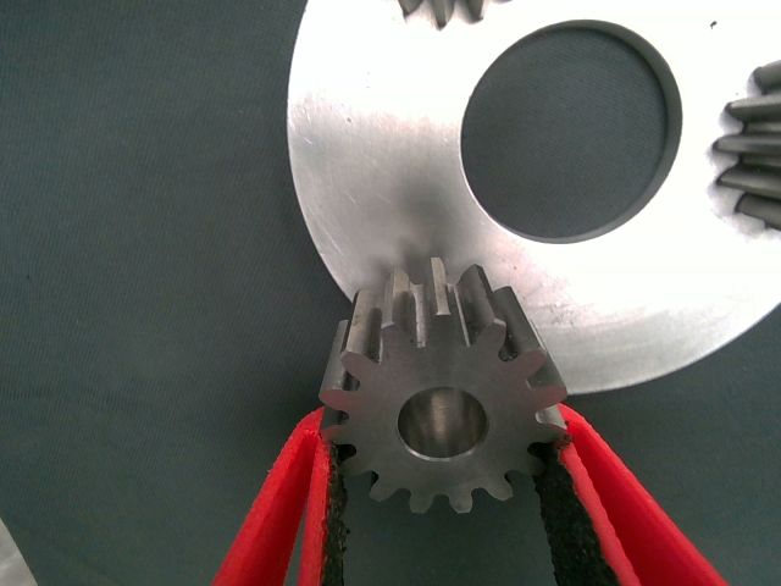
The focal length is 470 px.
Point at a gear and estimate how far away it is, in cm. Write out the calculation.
Position in the image: (443, 385)
Edges: (343, 445), (537, 335)
Size in the image = sqrt((537 - 343)^2 + (445 - 335)^2) = 223 px
Physical size ≈ 3.8 cm
Distance from the camera = focal length * physical size / size in the image = 470 * 3.8 / 223 = 8.0 cm
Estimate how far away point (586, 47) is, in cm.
10.8
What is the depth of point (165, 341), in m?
0.148
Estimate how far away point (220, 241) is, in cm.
13.5
